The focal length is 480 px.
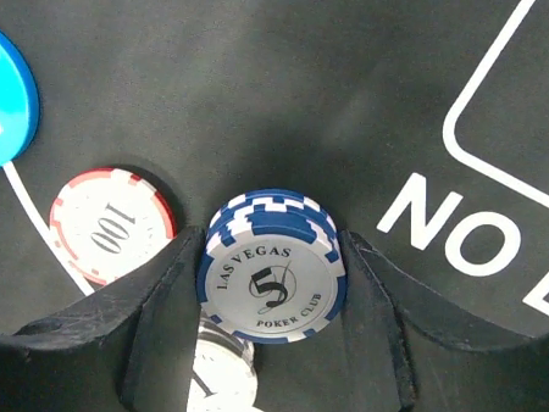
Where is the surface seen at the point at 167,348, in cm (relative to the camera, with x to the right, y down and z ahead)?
(-2.1, 2.8, 9.8)

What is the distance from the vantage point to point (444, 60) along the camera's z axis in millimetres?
127

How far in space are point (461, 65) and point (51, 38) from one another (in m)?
0.118

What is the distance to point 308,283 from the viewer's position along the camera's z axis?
0.128 meters

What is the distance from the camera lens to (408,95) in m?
0.132

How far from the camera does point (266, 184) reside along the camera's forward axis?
15.0 centimetres

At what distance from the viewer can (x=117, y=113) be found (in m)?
0.147

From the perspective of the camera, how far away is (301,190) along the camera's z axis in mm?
149

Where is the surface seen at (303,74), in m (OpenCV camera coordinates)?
(0.008, -0.037, 0.134)

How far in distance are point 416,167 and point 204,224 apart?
0.070m

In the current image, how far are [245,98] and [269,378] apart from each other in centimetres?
10.6

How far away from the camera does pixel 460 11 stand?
12.1 centimetres

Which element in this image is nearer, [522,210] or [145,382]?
[145,382]

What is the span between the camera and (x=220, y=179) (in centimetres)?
15.2

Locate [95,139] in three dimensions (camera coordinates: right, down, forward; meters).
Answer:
(-0.057, -0.021, 0.152)

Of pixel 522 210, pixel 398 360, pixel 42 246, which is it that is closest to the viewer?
pixel 398 360

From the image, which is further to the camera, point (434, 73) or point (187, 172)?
point (187, 172)

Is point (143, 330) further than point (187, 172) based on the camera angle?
No

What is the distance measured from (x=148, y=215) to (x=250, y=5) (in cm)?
7.0

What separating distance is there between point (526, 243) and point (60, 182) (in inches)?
5.93

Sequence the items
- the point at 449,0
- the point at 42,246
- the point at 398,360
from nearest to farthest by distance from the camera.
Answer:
the point at 398,360, the point at 449,0, the point at 42,246

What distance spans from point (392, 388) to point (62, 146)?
0.125 meters

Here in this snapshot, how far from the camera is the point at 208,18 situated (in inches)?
5.17
